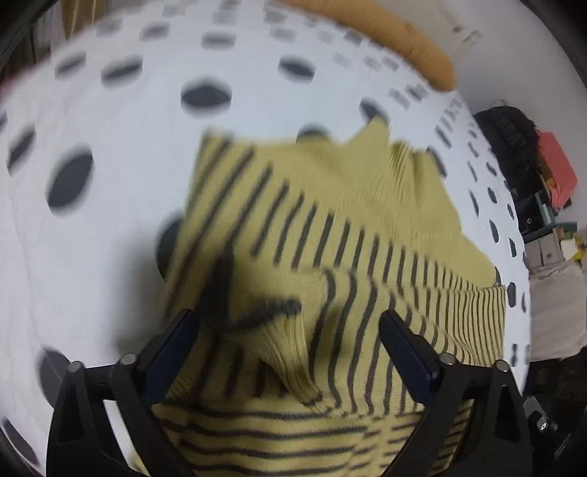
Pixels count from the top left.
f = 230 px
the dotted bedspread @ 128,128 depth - 0.16 metres
